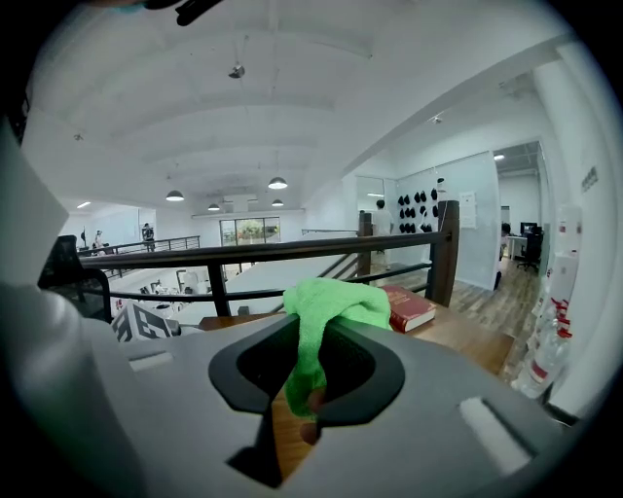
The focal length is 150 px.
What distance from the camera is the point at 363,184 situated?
343.1cm

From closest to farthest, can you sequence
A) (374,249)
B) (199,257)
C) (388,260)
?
(199,257), (374,249), (388,260)

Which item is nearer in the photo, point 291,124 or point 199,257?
point 199,257

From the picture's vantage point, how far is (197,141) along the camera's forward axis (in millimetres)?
2577

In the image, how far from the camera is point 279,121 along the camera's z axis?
2.60 m

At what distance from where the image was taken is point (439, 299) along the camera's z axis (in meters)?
0.99

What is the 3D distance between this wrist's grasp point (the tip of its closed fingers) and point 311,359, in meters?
0.04

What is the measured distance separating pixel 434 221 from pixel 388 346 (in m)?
3.70

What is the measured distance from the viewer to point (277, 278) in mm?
2041

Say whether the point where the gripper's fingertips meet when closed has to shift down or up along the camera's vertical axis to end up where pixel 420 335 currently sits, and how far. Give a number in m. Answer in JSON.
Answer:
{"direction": "down", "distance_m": 0.239}

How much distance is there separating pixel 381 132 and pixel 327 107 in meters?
1.73

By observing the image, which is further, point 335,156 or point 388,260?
point 388,260

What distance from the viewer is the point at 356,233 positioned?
2.41 meters

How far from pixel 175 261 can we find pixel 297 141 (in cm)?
397.8

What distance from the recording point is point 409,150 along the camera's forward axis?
2807 mm

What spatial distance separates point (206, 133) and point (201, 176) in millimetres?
2170

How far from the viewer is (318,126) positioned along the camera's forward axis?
289.3cm

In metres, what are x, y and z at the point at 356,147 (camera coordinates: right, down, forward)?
(0.678, -1.482, 1.980)

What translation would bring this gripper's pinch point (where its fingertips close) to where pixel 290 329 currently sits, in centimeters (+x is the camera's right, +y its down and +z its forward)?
(-0.7, 0.3, -1.9)

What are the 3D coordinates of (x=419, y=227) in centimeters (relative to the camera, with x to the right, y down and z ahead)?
(252.9, -39.2, 304.7)

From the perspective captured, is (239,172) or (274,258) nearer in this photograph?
(274,258)

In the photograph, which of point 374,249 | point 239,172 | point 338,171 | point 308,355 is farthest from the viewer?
point 239,172

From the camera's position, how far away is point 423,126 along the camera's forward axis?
224.5 cm

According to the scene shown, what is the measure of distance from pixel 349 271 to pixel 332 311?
230.7 centimetres

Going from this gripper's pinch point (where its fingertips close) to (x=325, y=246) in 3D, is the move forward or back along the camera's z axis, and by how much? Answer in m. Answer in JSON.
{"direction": "forward", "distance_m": 0.566}

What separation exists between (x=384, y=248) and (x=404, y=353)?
80.5 centimetres

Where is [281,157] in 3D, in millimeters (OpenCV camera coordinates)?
(-929, -2613, 4022)
